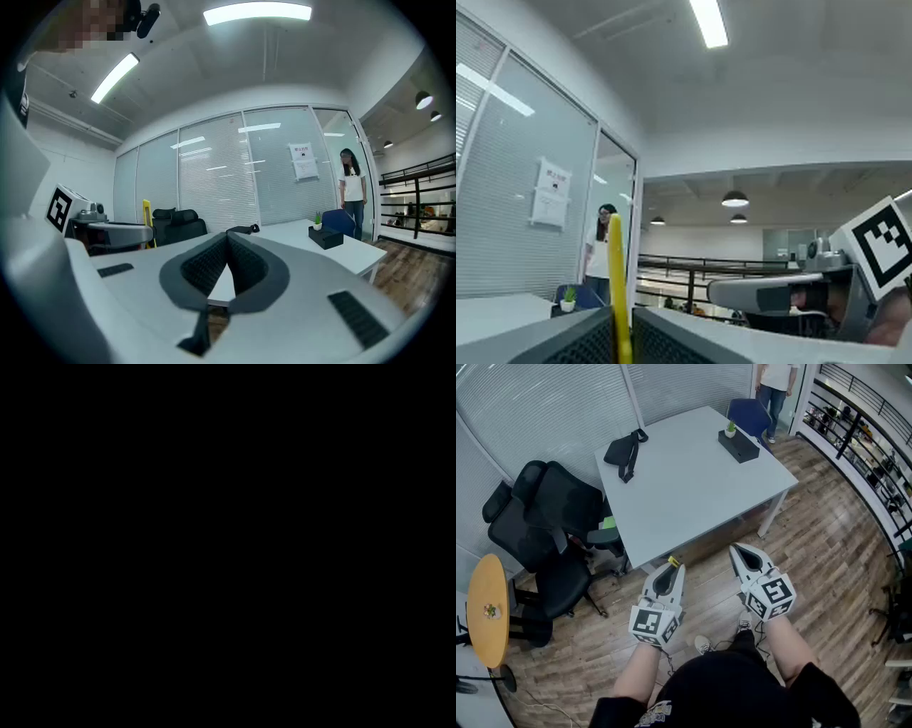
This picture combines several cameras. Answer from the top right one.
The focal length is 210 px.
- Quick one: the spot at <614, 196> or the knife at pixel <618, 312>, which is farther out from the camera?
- the spot at <614, 196>
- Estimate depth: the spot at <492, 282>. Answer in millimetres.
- about 776 mm
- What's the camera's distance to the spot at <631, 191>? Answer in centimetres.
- about 262.2 cm
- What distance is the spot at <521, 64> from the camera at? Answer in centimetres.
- about 111.7 cm
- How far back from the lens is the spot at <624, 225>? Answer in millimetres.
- about 2377 mm
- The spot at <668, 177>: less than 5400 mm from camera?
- yep
